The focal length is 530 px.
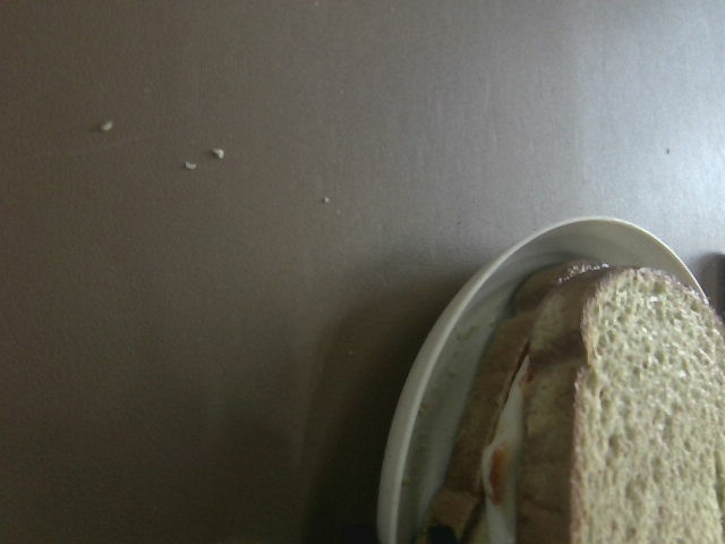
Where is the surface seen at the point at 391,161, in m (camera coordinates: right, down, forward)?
(0.010, -0.039, 0.179)

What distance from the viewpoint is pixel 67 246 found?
126mm

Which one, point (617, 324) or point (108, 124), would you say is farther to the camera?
point (617, 324)

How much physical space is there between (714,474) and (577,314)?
8.5 centimetres

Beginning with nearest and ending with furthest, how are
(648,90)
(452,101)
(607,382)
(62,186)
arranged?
(62,186) → (607,382) → (452,101) → (648,90)

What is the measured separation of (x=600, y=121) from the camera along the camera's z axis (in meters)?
0.24

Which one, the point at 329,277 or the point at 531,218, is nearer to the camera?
the point at 329,277

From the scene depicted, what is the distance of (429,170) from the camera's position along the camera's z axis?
0.615ft

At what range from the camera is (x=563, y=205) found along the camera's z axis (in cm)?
22.7

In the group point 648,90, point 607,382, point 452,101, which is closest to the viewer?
point 607,382

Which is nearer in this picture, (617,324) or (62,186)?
(62,186)

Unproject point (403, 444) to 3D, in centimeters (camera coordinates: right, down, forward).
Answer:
(1.1, 4.6, 14.3)

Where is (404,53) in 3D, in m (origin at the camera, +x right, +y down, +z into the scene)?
(0.015, -0.077, 0.184)

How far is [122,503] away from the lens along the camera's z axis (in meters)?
0.13

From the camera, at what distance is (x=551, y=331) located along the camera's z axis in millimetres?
155

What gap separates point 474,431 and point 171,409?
0.314 feet

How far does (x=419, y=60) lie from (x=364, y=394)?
0.12 m

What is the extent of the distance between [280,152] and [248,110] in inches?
0.58

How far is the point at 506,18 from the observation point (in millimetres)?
214

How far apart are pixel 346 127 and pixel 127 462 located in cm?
11.5

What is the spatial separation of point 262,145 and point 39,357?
0.261 ft

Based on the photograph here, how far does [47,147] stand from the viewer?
4.90 inches

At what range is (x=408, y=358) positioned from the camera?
0.18 m
